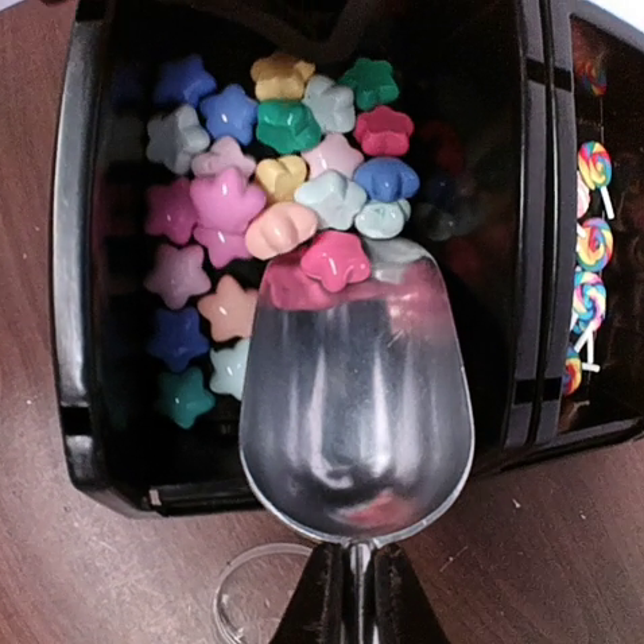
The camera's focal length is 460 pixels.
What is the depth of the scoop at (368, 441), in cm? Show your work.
Actual size ≈ 5.7 cm
Edges: (243, 462), (472, 424)
Size in pixels = √((472 − 243)² + (462 − 424)²) = 232 px
Depth = focal length × actual size / size in pixels = 460 × 5.7 / 232 = 11.3 cm
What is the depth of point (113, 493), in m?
0.092
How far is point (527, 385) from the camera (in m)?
0.117
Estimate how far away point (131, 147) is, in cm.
11.4
